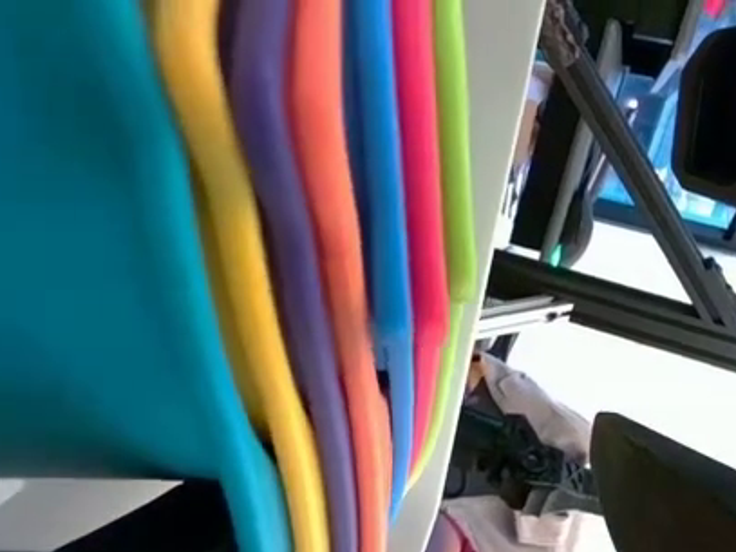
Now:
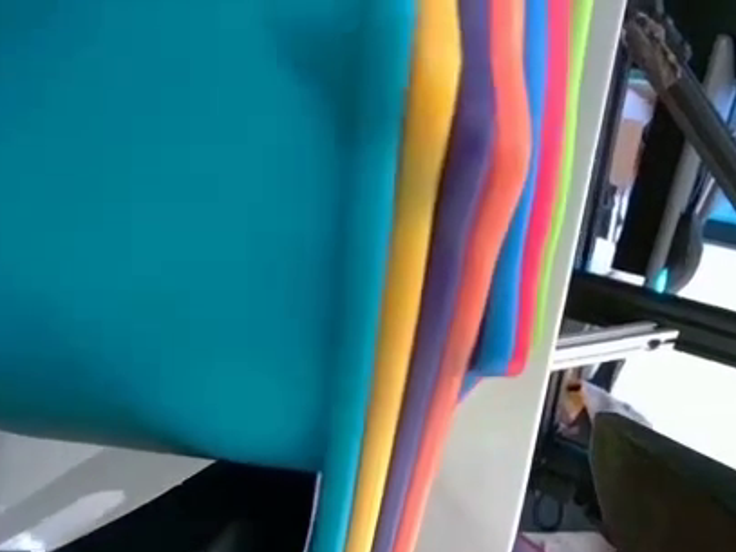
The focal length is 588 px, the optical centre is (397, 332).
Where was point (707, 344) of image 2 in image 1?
[599, 316]
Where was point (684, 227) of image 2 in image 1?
[576, 204]
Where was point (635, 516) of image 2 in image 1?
on the gripper
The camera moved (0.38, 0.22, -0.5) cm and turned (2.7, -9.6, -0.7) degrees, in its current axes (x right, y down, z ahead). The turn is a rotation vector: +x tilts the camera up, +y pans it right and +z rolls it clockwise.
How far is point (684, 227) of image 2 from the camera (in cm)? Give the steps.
In image 1: (576, 204)
Lens distortion: small
With the camera's turn undone = (576, 204) rotated by (-2.7, 9.6, 0.7) degrees = (690, 228)
Shift in x = 690 - 684 = 6 px, too small to triangulate
Estimated depth ~ 78.3 cm
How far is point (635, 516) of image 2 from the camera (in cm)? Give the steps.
In image 1: it moves with the camera, so can't triangulate
Estimated depth ~ 8.9 cm
